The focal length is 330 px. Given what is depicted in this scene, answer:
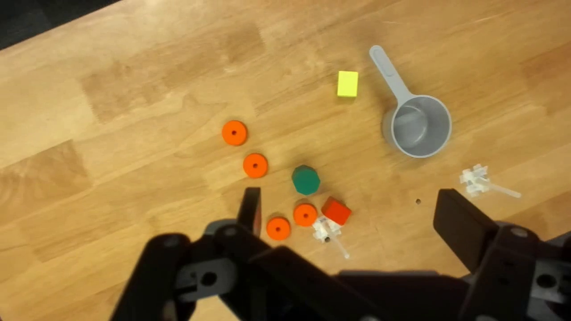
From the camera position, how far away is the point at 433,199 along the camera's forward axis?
529 millimetres

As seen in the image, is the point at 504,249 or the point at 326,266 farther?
the point at 326,266

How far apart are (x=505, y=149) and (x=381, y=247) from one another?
25.4 centimetres

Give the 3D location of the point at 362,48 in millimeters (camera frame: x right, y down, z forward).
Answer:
(114, -172, 493)

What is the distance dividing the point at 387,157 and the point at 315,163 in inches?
4.55

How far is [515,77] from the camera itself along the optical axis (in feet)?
1.682

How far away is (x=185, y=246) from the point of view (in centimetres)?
10.6

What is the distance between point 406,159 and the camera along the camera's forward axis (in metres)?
0.518

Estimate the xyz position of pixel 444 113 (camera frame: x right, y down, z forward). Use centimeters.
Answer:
(22.1, -6.8, 45.9)

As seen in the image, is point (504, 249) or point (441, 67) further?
point (441, 67)

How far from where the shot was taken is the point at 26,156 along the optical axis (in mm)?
482

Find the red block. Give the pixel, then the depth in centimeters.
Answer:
[337,211], 48.6 centimeters

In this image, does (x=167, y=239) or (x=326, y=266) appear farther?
(x=326, y=266)

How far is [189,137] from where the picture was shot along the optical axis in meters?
0.494

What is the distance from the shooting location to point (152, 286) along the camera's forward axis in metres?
0.088

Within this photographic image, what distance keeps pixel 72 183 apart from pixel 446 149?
0.578 metres

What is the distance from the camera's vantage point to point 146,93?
481 mm

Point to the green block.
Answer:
(305,180)

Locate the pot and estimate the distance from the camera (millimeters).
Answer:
(434, 127), 490 millimeters

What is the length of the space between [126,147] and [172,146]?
67 millimetres
